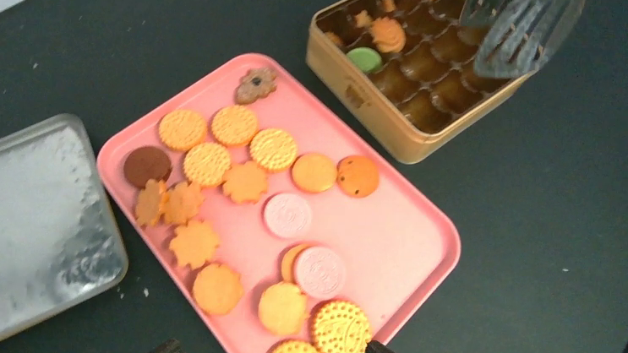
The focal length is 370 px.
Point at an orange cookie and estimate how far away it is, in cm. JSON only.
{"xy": [216, 290], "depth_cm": 30.0}
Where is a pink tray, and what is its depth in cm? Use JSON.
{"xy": [393, 238], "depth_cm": 33.5}
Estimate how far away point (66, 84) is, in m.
0.41
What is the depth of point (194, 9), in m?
0.46
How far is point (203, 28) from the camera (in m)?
0.45
